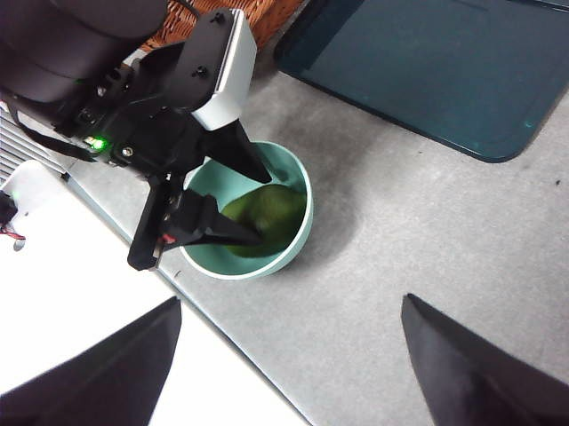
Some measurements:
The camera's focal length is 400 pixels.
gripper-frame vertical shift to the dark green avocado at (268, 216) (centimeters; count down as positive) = 4.4
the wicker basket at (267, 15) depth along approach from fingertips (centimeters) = 35.9
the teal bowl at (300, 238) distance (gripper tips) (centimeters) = 17.5
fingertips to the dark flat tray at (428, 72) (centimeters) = 31.6
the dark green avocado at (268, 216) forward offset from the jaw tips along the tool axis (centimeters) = 18.6
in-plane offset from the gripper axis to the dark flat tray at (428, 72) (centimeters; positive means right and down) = (12.4, -5.8)
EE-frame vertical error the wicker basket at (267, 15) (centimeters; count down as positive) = -11.1
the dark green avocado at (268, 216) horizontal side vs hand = left
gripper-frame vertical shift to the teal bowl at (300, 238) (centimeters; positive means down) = 5.4
